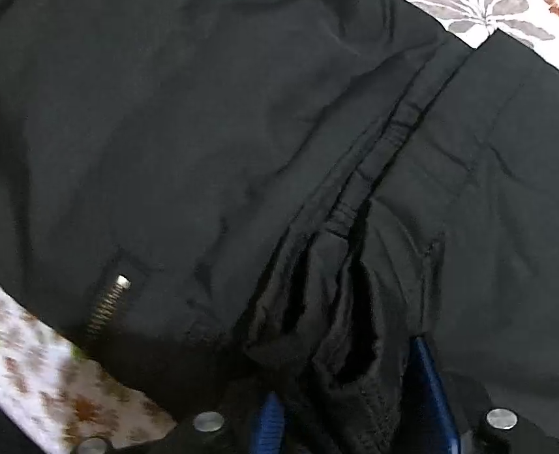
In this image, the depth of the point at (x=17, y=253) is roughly 6.2 in.
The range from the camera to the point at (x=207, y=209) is 6.2 in.
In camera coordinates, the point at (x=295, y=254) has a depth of 5.6 in.
